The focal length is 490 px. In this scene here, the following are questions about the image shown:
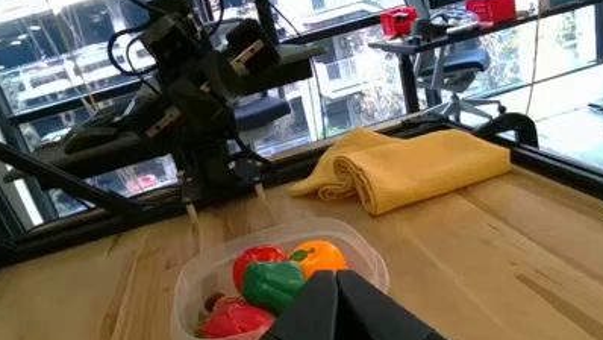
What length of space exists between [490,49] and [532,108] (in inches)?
21.01

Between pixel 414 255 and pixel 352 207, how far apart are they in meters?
0.158

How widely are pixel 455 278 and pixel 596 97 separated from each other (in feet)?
12.824

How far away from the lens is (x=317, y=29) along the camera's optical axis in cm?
359.2

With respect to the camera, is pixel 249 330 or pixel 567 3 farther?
pixel 567 3

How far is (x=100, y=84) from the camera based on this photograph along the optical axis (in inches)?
137.26

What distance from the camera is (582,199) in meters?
0.492

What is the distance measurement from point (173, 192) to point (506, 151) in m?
0.499

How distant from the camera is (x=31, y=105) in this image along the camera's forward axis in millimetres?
3446

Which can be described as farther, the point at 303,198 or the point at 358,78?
the point at 358,78

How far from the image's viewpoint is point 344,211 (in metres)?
0.606

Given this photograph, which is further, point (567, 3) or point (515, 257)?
point (567, 3)

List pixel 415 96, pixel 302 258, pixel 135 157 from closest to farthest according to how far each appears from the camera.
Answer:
1. pixel 302 258
2. pixel 135 157
3. pixel 415 96

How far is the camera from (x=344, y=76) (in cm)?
362.4

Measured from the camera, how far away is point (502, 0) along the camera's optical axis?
2558mm

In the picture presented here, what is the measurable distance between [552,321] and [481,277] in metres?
0.076

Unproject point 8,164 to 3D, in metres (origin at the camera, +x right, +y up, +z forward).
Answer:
(-0.423, 0.007, 0.701)

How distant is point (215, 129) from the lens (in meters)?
0.729

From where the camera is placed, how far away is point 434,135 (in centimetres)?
68.7

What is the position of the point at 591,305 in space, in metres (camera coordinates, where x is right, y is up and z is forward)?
(0.205, -0.096, 0.343)

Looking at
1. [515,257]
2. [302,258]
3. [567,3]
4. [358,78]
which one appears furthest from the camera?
[358,78]

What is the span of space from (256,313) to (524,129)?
0.501 metres

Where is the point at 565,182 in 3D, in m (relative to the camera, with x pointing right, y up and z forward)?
(0.286, -0.015, 0.536)
